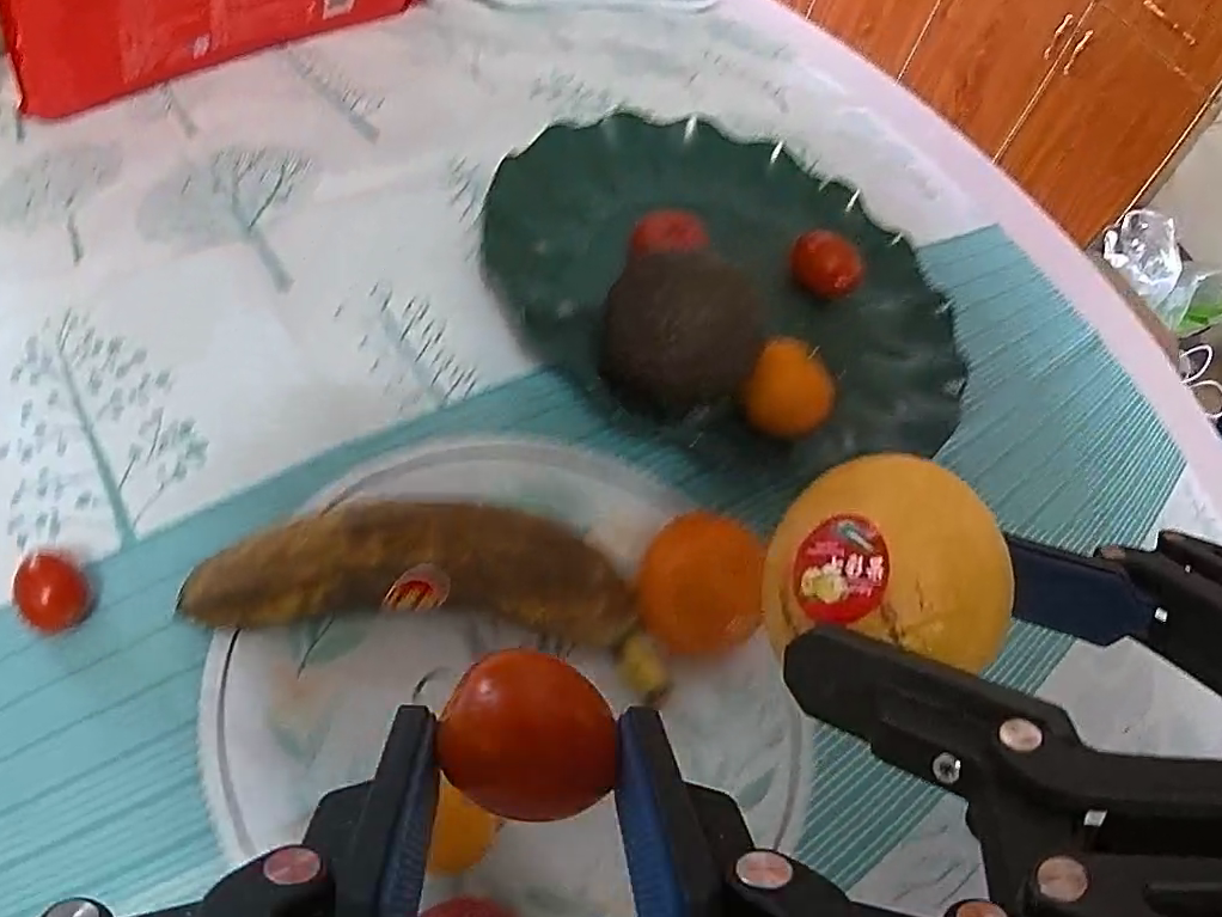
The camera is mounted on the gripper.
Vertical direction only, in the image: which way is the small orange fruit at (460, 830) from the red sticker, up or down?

down

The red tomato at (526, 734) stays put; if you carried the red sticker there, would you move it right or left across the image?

left

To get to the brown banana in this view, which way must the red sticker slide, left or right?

left

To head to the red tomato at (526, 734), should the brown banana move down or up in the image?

down

